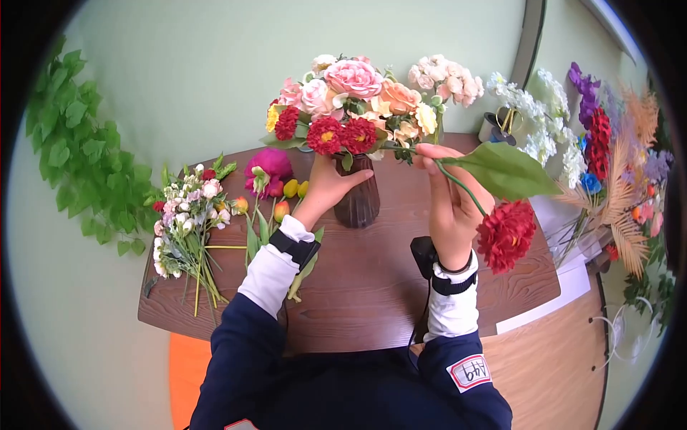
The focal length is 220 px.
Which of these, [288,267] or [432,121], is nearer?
[432,121]

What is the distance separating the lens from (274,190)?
1.733 ft

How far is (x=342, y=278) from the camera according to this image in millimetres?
435

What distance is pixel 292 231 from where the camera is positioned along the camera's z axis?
31.0 centimetres

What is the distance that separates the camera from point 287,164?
1.794ft

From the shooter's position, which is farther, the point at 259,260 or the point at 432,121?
the point at 259,260

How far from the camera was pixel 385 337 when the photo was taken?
1.187 feet

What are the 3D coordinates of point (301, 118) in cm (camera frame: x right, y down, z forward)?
(-5.8, -13.3, 26.4)

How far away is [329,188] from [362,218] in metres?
0.146

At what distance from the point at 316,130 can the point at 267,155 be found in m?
0.350

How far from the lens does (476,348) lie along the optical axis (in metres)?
0.256

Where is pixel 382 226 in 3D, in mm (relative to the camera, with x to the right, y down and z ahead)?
(83, 15, 493)

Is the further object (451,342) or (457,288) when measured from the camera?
(451,342)

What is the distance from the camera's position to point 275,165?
0.530 m

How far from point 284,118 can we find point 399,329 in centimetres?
38.9

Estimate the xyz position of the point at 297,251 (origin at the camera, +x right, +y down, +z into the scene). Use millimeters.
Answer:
(-70, 46, 317)

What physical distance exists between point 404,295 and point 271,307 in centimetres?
25.4

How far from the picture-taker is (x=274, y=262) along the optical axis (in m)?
0.292

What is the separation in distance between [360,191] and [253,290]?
9.89 inches

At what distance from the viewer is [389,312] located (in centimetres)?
39.3

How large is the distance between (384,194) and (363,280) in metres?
0.239
